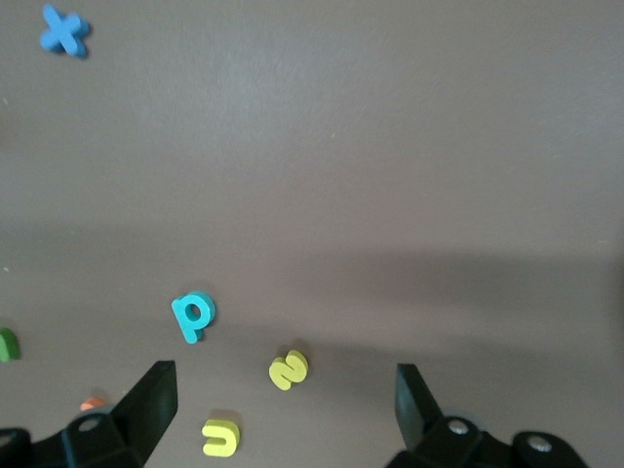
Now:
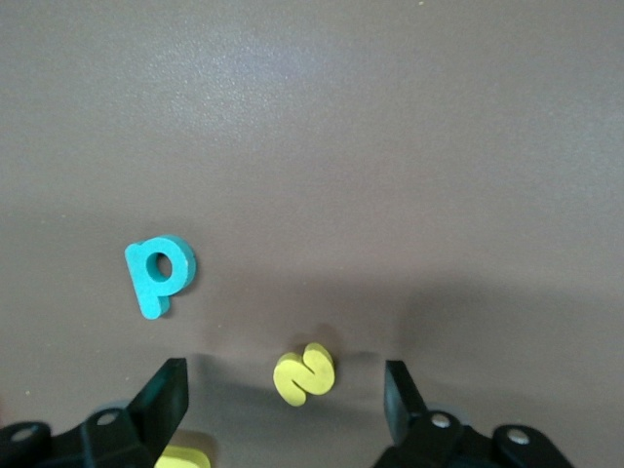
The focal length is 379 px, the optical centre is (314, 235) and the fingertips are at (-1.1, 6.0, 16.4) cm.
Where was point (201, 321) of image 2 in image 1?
[222, 341]
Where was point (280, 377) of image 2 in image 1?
[273, 373]
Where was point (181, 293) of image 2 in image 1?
[209, 326]
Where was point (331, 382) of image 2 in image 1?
[305, 374]
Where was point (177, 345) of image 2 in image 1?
[209, 357]
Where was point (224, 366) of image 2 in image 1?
[240, 367]
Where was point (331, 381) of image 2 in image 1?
[304, 374]
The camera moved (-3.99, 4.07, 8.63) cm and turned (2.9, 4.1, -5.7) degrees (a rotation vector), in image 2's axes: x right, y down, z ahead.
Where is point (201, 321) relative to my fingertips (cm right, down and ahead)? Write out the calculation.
In image 1: (222, 341)
Lens distortion: small
Corrected for the turn = (222, 341) rotated by (-2.9, -4.1, 5.7) degrees = (180, 353)
Shift in y = 353 - 321 = 32 px
Pixels from centre = 353 - 235 = 118 px
Depth = (focal length × move down - pixels from centre × move ahead) / shift = (379 × 4.07 - 118 × 8.63) / 32 = (1542.53 - 1018.34) / 32 = 524.19 / 32 = 16.4 cm
Right of the camera = (x - centre x) × depth / focal length = (201 - 314) × 16.4 / 379 = -4.9 cm
Down from the camera = (y - centre y) × depth / focal length = (321 - 235) × 16.4 / 379 = 3.7 cm
From the fingertips = (right, down, depth) - fingertips = (-4.9, 3.7, 16.4) - (-1.1, 6.0, 16.4) = (-3.8, -2.3, 0.0) cm
Would closing now pinch that exact spot? no
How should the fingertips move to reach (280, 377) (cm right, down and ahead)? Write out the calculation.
In image 1: (273, 373)
Lens distortion: small
Corrected for the turn = (273, 373) rotated by (-2.9, -4.1, 5.7) degrees = (229, 391)
Shift in x = 229 - 280 = -51 px
Pixels from centre = 229 - 314 = -85 px
Depth = (focal length × move right - pixels from centre × move ahead) / shift = (379 × (-3.99) - (-85) × 8.63) / (-51) = (-1512.21 - (-733.55)) / (-51) = -778.66 / (-51) = 15.3 cm
Right of the camera = (x - centre x) × depth / focal length = (280 - 314) × 15.3 / 379 = -1.4 cm
Down from the camera = (y - centre y) × depth / focal length = (377 - 235) × 15.3 / 379 = 5.7 cm
From the fingertips = (right, down, depth) - fingertips = (-1.4, 5.7, 15.3) - (-1.1, 6.0, 16.4) = (-0.3, -0.3, -1.1) cm
Would closing now pinch that exact spot? yes
